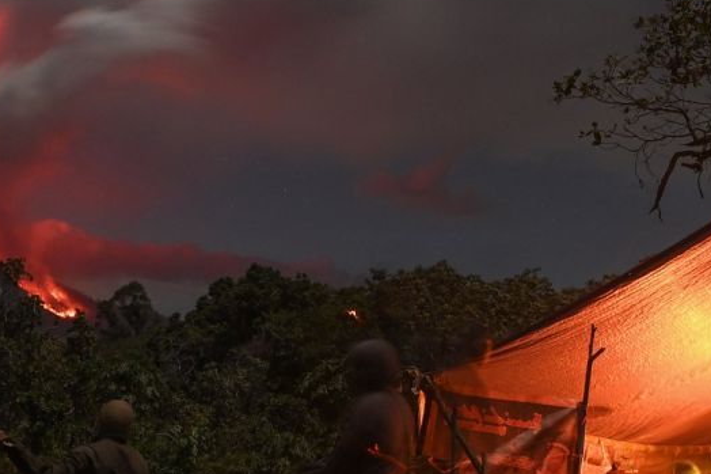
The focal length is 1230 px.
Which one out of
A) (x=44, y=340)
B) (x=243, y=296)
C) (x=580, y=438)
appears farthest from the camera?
(x=243, y=296)

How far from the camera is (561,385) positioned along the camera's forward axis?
35.4 feet

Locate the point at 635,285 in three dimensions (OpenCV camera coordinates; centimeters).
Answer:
(228, 39, 1000)

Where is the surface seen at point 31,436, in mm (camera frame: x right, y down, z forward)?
(-4753, 2920, 18266)

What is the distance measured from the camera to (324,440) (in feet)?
70.4

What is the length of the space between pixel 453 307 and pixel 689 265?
2558 cm

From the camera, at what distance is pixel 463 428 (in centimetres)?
1042

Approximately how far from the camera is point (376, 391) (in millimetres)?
7930

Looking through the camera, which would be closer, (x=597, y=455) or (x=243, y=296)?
(x=597, y=455)

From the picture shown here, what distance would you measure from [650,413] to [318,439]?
10440 mm

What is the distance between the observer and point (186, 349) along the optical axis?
25907 millimetres

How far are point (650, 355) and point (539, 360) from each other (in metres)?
1.00

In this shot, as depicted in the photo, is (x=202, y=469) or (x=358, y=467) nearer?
(x=358, y=467)

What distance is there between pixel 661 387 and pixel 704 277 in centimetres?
169

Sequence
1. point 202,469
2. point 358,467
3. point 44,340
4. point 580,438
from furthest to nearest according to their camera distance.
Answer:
point 44,340 > point 202,469 > point 580,438 > point 358,467

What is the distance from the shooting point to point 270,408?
22.9 meters

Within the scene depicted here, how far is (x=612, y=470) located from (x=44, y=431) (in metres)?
9.72

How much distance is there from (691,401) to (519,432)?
90.1 inches

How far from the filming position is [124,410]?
871 centimetres

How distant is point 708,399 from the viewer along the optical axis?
11.7 meters

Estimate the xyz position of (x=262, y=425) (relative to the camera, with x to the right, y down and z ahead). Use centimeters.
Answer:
(-147, 298, 1969)

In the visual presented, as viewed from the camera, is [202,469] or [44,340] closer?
[202,469]

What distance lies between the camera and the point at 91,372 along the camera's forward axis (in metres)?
18.8
